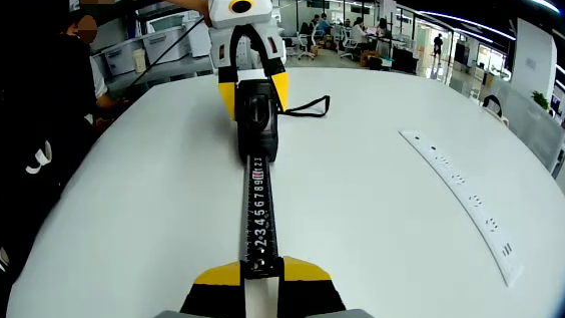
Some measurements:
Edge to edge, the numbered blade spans 2 centimeters.
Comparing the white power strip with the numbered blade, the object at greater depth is the white power strip.
